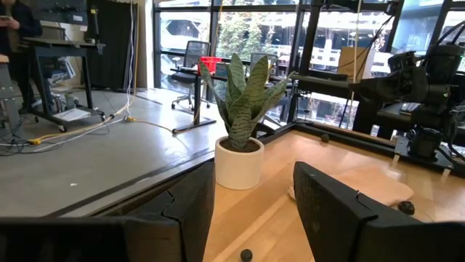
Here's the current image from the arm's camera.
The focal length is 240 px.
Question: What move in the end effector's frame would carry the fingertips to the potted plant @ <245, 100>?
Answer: right: 0.008 m / down: 0.030 m / forward: 0.303 m

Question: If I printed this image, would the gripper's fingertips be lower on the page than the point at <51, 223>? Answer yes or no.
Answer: no

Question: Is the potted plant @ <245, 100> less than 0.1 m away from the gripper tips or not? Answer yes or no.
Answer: no

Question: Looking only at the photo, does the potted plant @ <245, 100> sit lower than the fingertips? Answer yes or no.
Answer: no

